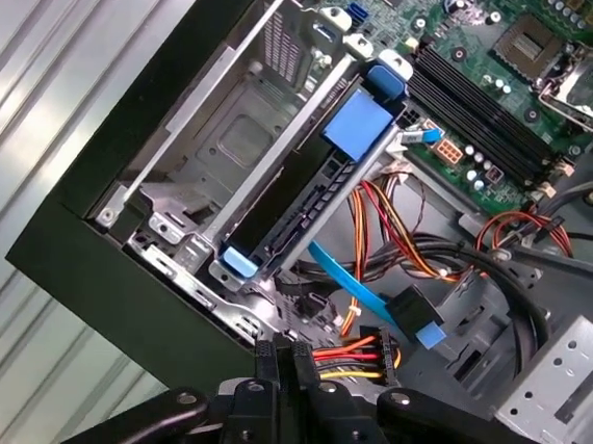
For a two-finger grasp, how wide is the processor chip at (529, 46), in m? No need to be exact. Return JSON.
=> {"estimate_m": 0.04}
